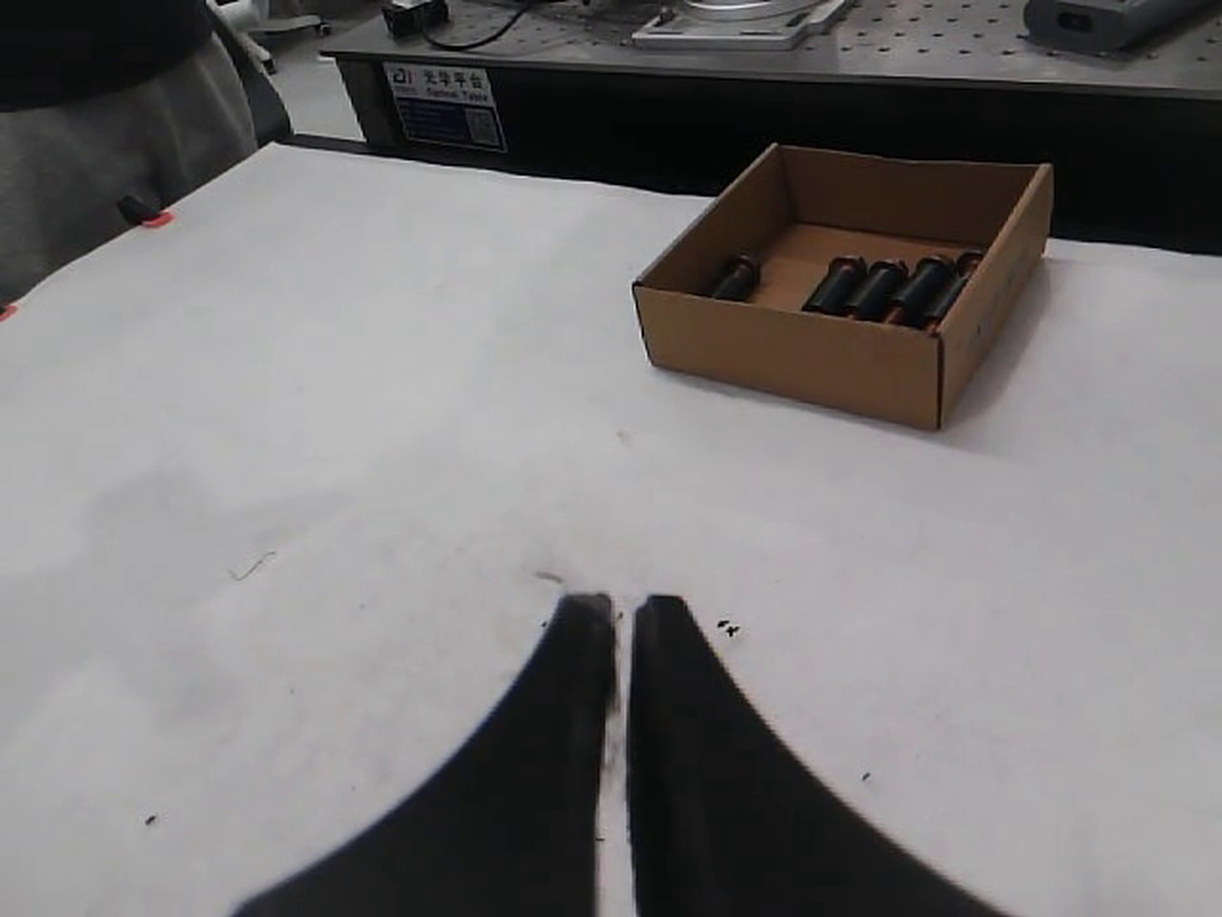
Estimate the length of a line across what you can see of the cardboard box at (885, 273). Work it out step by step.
True span ≈ 16.3 cm
Edge pixels: (689, 228), (1012, 303)
Apparent span = √((1012 - 689)² + (303 - 228)²) = 332 px
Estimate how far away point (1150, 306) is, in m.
0.433
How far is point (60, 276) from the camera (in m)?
0.692
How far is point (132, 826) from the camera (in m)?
0.327
